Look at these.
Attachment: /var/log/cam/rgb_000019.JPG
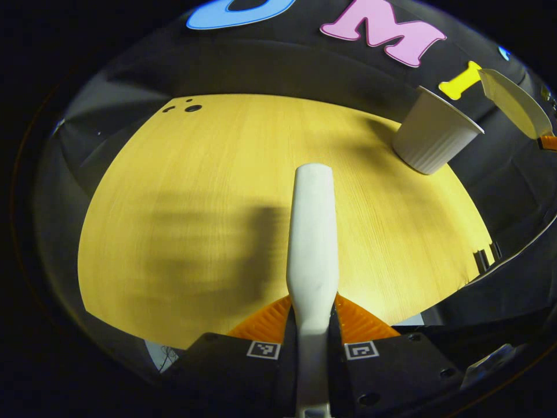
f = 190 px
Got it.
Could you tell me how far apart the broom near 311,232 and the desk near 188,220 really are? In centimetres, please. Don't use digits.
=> twenty-one centimetres
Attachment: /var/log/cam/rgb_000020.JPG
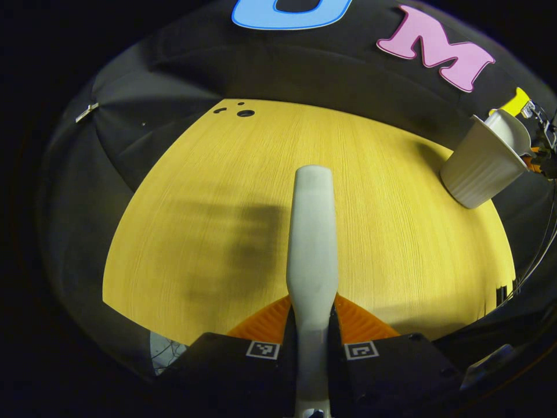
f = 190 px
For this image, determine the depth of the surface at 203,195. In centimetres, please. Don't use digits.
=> thirty-four centimetres
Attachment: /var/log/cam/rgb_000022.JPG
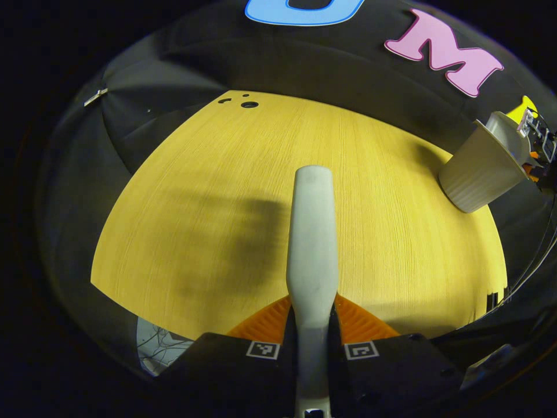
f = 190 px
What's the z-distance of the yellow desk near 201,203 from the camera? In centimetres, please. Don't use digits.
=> thirty-one centimetres
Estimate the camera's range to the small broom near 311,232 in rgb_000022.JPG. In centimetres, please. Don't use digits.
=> twelve centimetres
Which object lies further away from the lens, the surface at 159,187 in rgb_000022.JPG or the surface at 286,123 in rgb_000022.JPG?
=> the surface at 286,123 in rgb_000022.JPG
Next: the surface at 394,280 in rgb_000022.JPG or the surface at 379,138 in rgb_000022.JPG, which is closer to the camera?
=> the surface at 394,280 in rgb_000022.JPG
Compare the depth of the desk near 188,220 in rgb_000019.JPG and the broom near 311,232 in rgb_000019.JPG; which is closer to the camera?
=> the broom
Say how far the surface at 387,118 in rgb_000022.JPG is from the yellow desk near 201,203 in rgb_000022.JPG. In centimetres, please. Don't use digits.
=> sixty-six centimetres
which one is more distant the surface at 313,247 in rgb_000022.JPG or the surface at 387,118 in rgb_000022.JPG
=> the surface at 387,118 in rgb_000022.JPG
